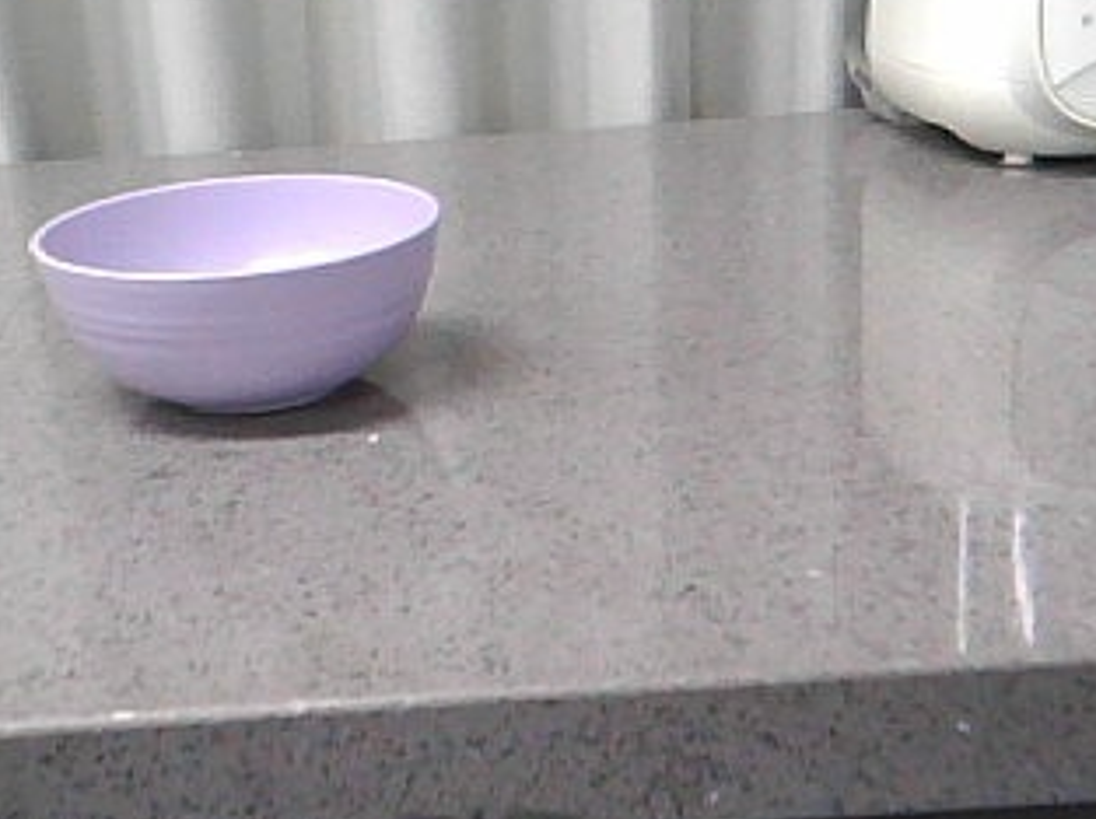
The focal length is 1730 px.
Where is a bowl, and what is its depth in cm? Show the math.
Location: (250, 292)
Edges: (50, 294), (425, 294)
Size in pixels = 425 - 50 = 375 px
Physical size ≈ 11.6 cm
Distance = focal length · physical size / size in pixels = 1730 · 11.6 / 375 = 53.5 cm
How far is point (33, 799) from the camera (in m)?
0.394
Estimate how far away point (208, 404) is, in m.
0.547
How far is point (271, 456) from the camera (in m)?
0.528
